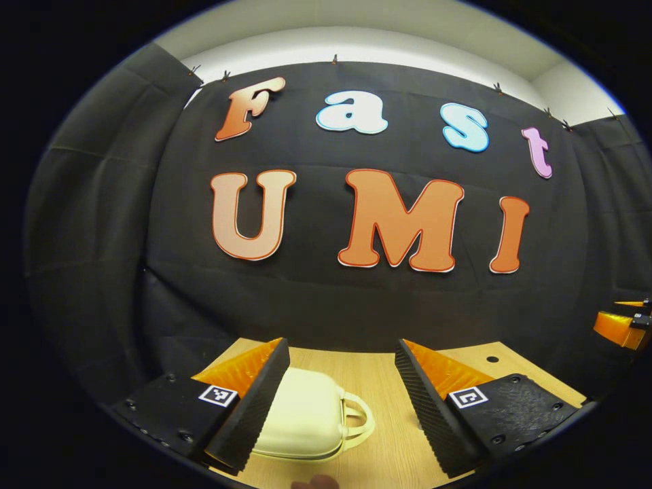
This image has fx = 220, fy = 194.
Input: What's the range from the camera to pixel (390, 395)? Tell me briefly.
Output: 44.6cm.
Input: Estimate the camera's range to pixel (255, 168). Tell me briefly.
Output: Close to 59.4cm.
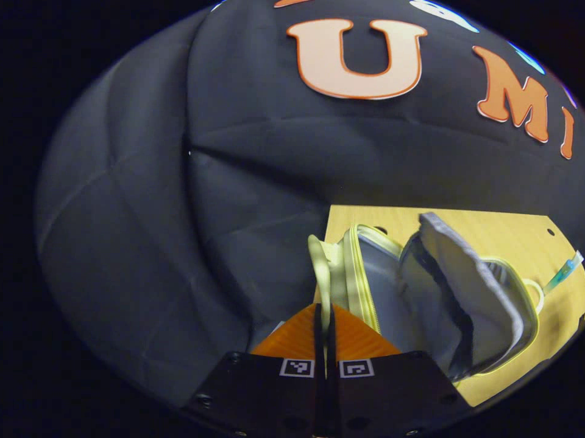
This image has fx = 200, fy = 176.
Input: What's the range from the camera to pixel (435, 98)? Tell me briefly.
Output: 27.3cm.
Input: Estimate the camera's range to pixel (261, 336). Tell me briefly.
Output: Close to 76.2cm.
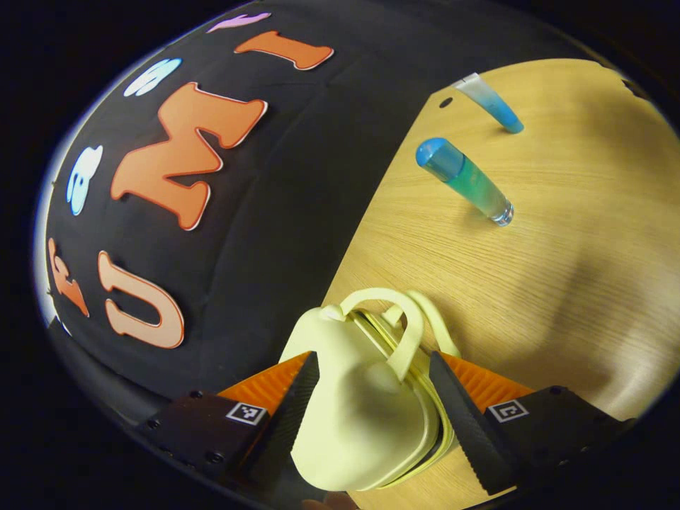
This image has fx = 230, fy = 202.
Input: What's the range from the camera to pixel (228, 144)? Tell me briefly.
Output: 40.1cm.
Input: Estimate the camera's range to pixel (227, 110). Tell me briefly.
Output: Close to 36.1cm.
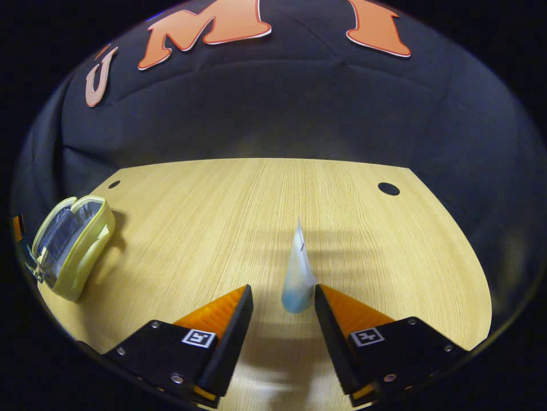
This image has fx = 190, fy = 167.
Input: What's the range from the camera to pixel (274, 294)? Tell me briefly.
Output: 20.0cm.
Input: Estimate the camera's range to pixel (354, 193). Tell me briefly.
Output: Close to 36.1cm.
